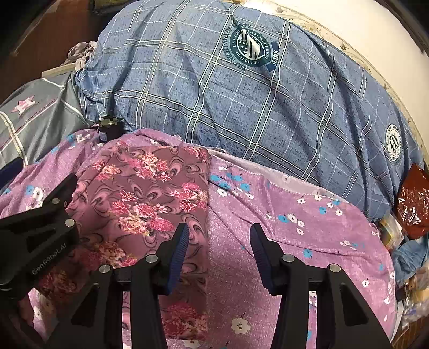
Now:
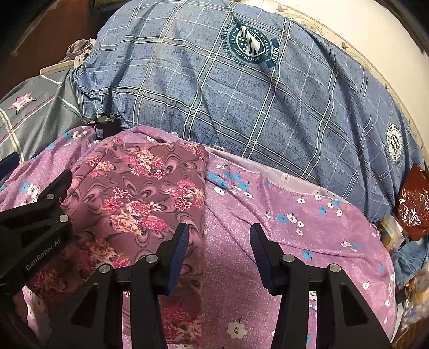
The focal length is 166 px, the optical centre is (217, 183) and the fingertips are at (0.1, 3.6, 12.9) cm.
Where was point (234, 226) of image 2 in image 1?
[236, 227]
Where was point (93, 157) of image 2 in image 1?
[99, 161]
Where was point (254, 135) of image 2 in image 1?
[255, 137]
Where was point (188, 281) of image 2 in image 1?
[194, 279]
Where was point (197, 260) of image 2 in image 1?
[201, 259]
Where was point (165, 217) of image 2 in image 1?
[171, 219]
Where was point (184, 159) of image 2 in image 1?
[187, 162]
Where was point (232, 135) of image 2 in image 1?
[234, 138]
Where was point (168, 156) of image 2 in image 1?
[172, 159]
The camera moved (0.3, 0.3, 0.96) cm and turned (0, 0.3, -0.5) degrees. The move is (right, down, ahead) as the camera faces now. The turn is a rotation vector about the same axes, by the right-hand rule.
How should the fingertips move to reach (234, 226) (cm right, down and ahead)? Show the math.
Same point in image 1: (236, 227)
Lens distortion: small
With the camera's turn undone = (236, 227) rotated by (0, -0.3, 0.5) degrees = (235, 227)
Disparity in x = 235 - 234 = 1 px, too small to triangulate
Estimated depth ≈ 23.6 cm
Right of the camera ≈ 2.4 cm
Down from the camera ≈ 6.3 cm
From the fingertips = (right, down, depth) - fingertips = (2.4, 6.3, 23.6) - (0.1, 3.6, 12.9) = (2.3, 2.7, 10.7) cm
Would the fingertips close on that exact spot? no
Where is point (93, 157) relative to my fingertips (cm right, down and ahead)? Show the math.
Same point in image 1: (99, 161)
Lens distortion: too large to triangulate
Estimated depth ≈ 19.0 cm
Right of the camera ≈ -18.2 cm
Down from the camera ≈ -3.8 cm
From the fingertips = (right, down, depth) - fingertips = (-18.2, -3.8, 19.0) - (0.1, 3.6, 12.9) = (-18.3, -7.4, 6.1) cm
Would the fingertips close on that exact spot? no
